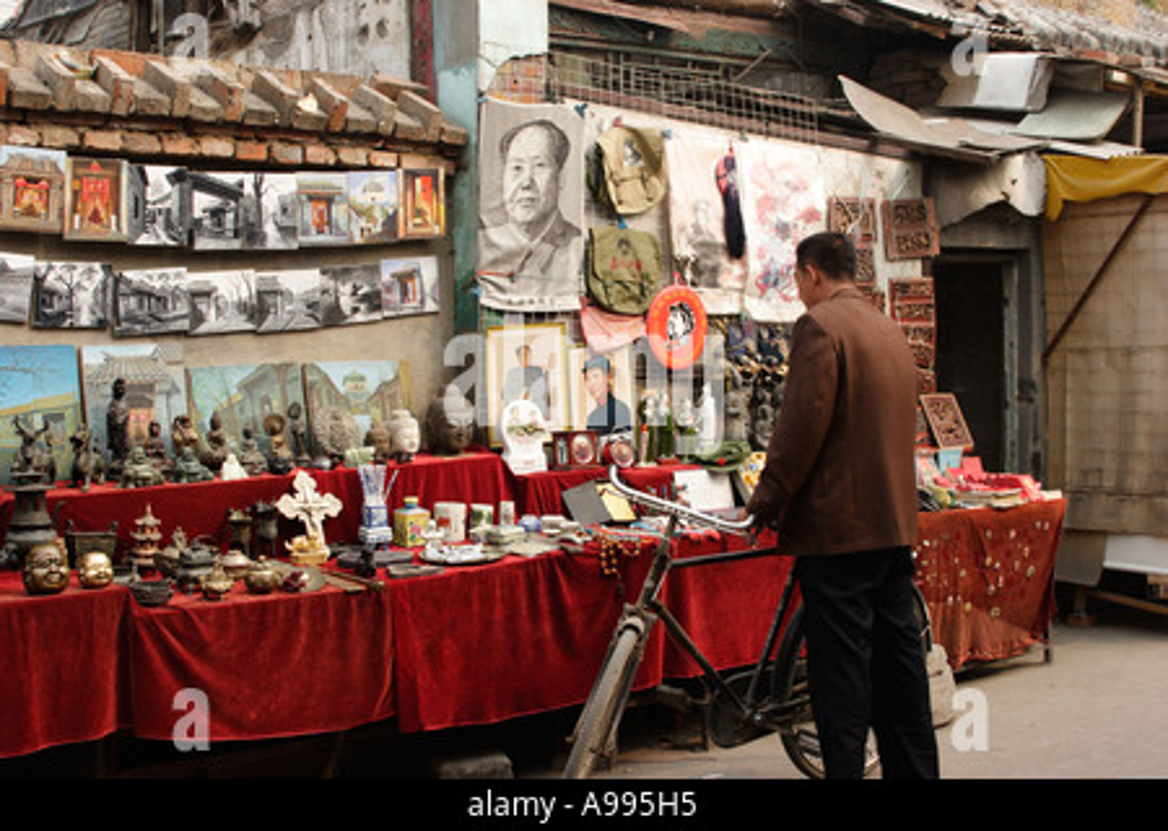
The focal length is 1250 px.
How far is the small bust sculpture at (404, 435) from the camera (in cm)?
628.1
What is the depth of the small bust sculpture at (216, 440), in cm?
574.2
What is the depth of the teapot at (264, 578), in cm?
506.2
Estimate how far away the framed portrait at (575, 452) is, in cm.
698.0
